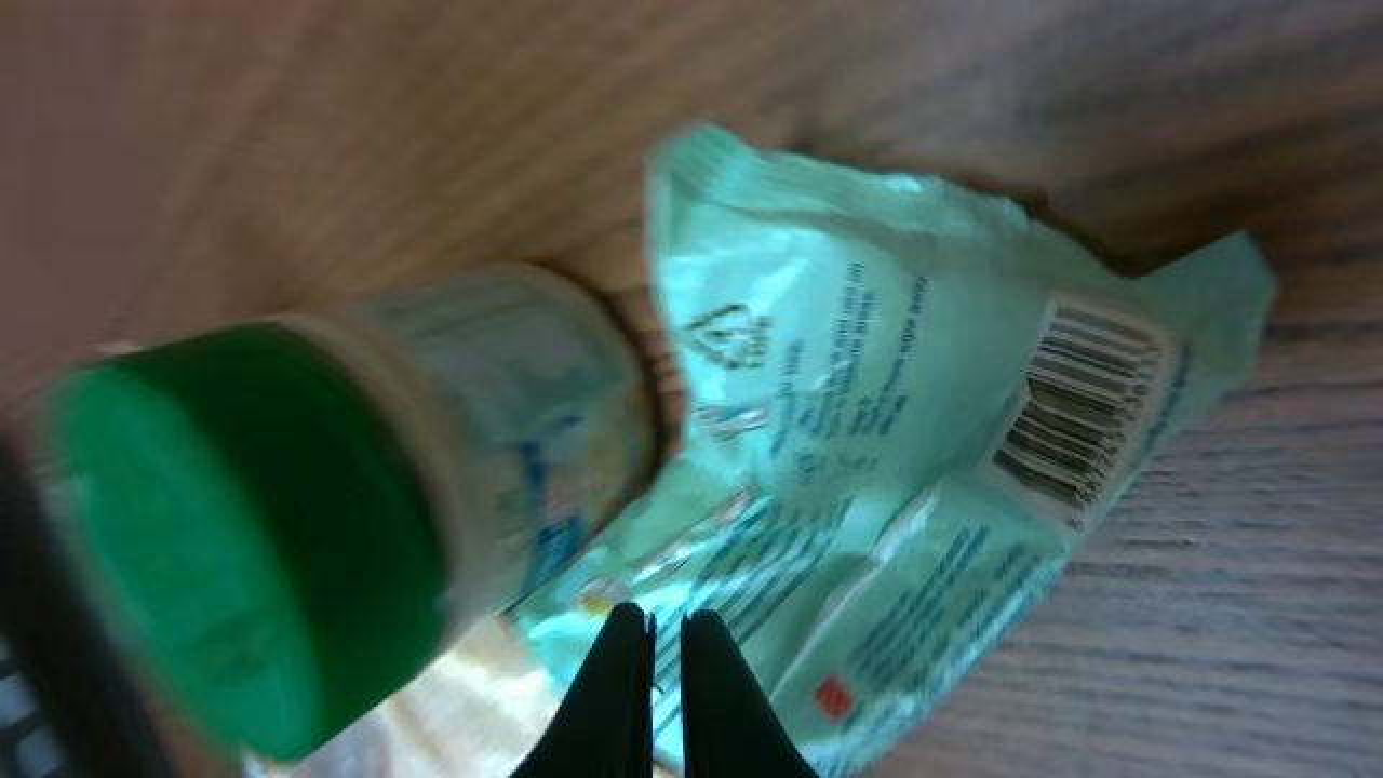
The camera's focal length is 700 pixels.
How wide does the green-lidded jar seen at (342, 467) measure? A rough figure will do.
Answer:
about 2 in
how far away is the green-lidded jar seen at (342, 467) from the camera in this shot
A rough figure will do.
Answer:
about 4 in
